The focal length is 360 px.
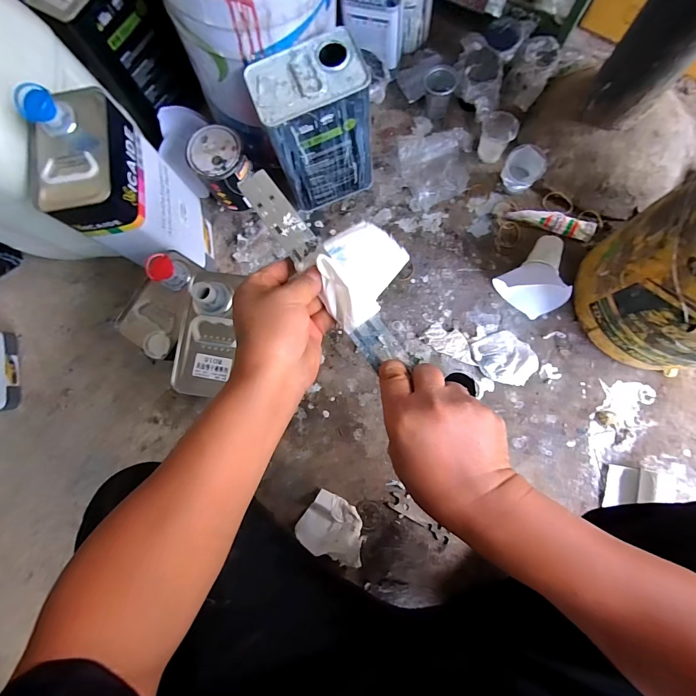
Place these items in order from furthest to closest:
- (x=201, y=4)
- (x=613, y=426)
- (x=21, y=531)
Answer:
(x=21, y=531), (x=613, y=426), (x=201, y=4)

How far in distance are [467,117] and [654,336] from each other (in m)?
0.582

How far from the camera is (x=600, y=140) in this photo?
0.674 meters

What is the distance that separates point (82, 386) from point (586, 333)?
103.0cm

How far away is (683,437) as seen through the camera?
0.643 meters

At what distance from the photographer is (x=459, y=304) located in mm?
716

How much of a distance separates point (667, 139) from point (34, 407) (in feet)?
4.463

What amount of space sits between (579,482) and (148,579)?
70.0 centimetres

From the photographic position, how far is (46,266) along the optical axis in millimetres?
803

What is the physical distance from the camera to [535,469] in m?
0.662

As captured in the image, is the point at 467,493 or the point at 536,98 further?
the point at 536,98

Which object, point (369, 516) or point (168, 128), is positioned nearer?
point (369, 516)

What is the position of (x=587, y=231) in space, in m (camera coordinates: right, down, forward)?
(0.479, -0.233, 0.712)

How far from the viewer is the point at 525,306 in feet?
2.324

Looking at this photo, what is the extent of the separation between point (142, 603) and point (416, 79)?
101.3 cm

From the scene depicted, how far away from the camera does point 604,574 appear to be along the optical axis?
0.739ft

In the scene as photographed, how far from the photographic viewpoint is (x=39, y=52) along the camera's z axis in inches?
21.23

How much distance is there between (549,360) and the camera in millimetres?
690

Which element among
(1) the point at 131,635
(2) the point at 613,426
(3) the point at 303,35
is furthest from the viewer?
(2) the point at 613,426

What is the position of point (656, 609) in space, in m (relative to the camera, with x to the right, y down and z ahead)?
(0.185, 0.157, 0.213)

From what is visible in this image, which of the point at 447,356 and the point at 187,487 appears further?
the point at 447,356

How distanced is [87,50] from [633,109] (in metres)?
0.963

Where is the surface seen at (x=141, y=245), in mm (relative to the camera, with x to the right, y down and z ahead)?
(-337, -167, 580)
